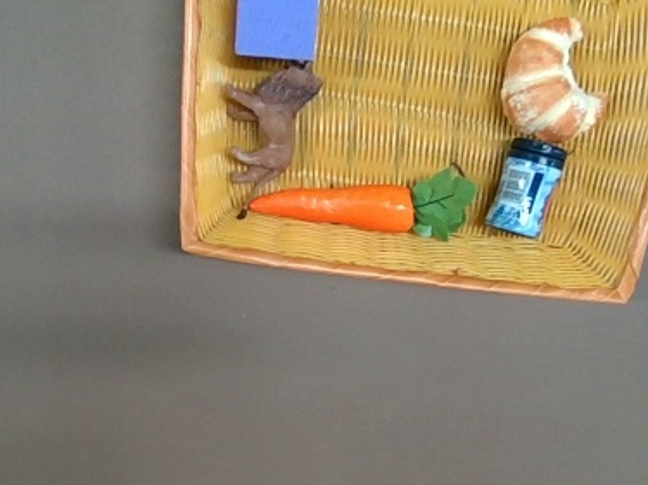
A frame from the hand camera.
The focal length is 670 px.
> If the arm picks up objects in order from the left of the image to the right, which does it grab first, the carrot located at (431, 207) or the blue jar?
the carrot
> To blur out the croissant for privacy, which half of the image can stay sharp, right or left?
left
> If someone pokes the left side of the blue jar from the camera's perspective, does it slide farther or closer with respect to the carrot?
farther
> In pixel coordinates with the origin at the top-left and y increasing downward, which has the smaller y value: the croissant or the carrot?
the croissant
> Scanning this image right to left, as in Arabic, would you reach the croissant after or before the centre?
before
